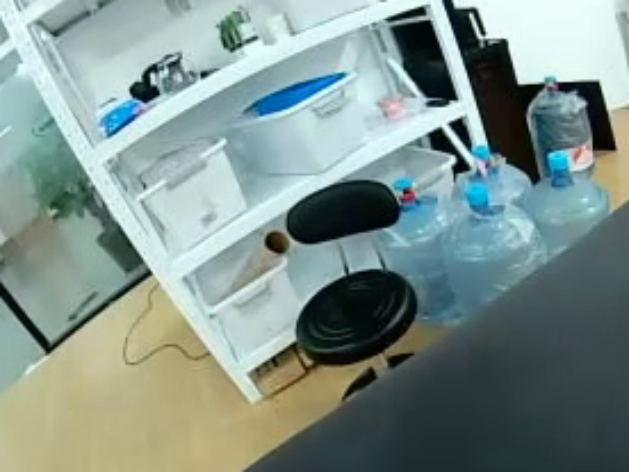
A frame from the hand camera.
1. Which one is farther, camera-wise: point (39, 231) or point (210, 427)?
Point (39, 231)
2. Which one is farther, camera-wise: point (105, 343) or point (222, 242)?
Point (105, 343)
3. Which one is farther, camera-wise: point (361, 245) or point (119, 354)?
Point (119, 354)
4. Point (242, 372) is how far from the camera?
Around 1.56 m
